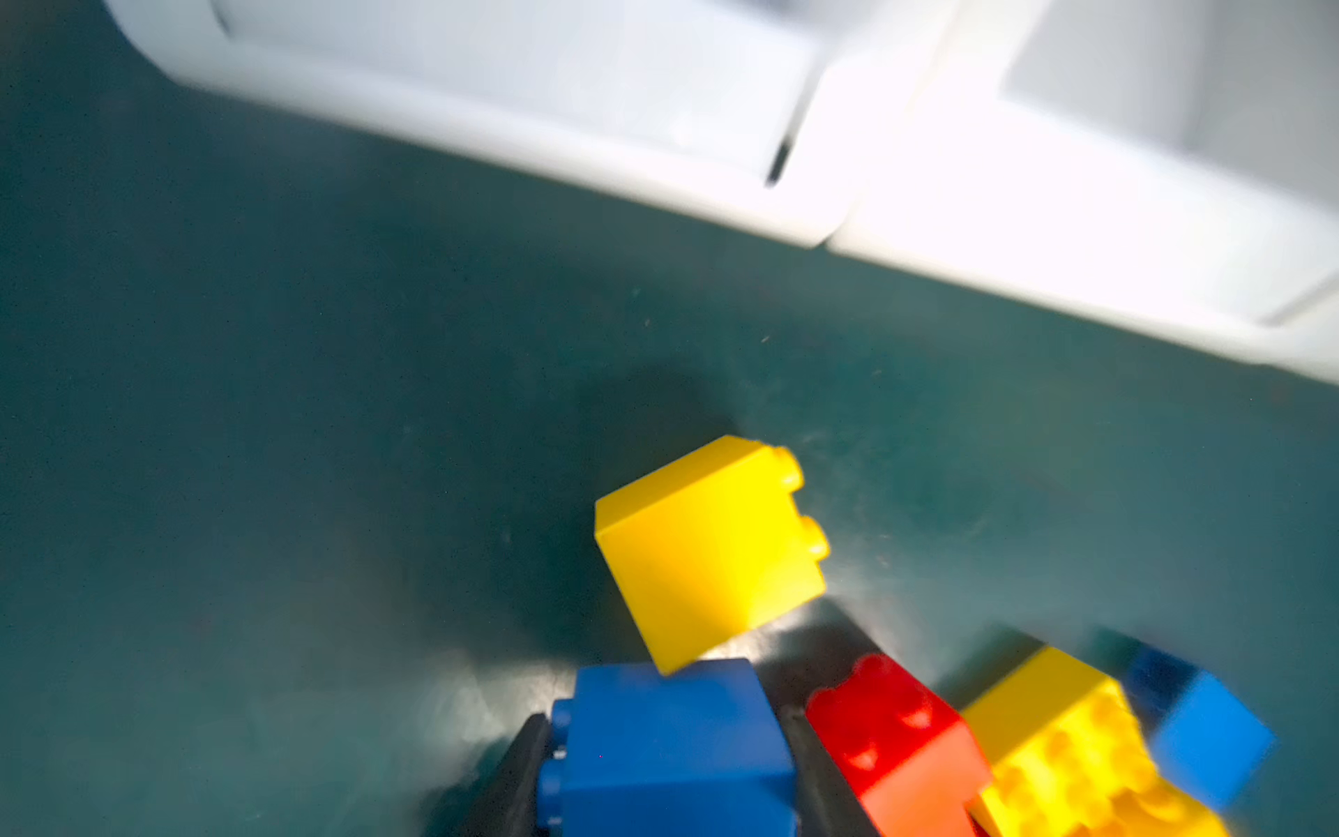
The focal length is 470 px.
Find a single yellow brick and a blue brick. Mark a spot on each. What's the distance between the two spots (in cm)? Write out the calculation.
Single yellow brick: at (710, 552), depth ≈ 9.5 cm
Blue brick: at (674, 717), depth ≈ 8.6 cm
Difference across the image ≈ 2.7 cm
Depth difference = 9.5 − 8.6 = 0.9 cm
Straight-line distance = √(difference across the image² + depth difference²) = √(2.7² + 0.9²) = 2.8 cm
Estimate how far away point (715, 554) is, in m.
0.095
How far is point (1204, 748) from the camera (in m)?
0.139
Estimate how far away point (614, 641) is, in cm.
12.4
